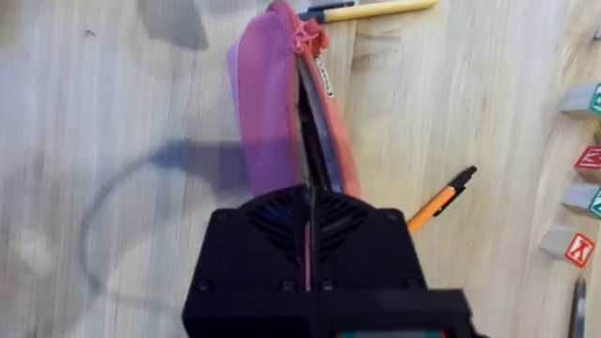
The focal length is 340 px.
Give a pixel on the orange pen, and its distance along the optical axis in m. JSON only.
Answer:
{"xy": [441, 201], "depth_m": 0.340}

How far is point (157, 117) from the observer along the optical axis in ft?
0.957

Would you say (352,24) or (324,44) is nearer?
(324,44)

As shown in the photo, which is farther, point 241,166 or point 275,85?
point 241,166

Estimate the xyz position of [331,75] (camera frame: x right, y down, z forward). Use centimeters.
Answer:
(2.4, -8.2, 31.8)

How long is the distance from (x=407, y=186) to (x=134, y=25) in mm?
283

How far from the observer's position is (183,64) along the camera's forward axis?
0.292 metres

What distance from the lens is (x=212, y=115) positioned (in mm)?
300

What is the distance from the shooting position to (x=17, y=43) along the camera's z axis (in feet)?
0.877

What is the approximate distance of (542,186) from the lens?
1.227 ft

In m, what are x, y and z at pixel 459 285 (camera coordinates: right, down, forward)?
(0.164, 0.129, 0.363)

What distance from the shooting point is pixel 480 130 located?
353 millimetres

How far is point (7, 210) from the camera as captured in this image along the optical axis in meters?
0.275

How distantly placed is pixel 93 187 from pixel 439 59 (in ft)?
1.102

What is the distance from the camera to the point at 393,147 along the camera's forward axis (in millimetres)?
336

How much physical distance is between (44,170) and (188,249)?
13.1cm

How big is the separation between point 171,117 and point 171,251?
0.117 m

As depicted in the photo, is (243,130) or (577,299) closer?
(243,130)
